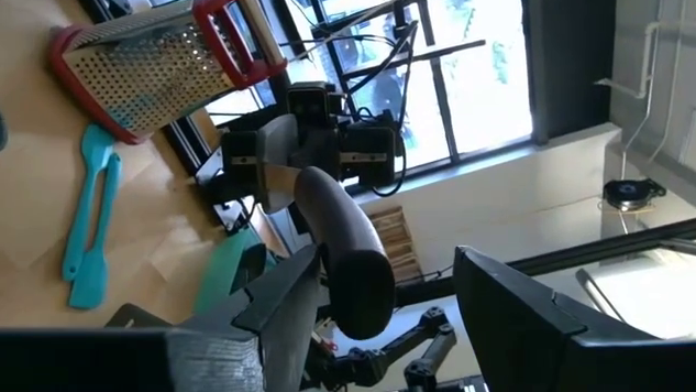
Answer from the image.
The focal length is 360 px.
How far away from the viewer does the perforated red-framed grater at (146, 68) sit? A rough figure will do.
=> 17 in.
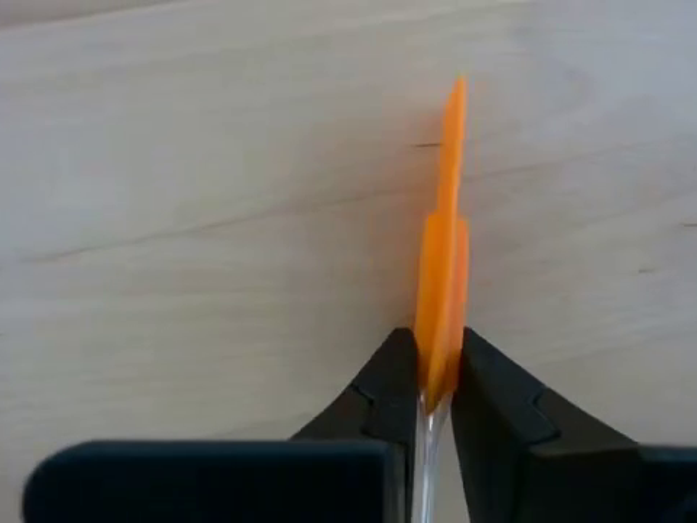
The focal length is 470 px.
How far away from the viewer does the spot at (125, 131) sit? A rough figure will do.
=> 4 in.
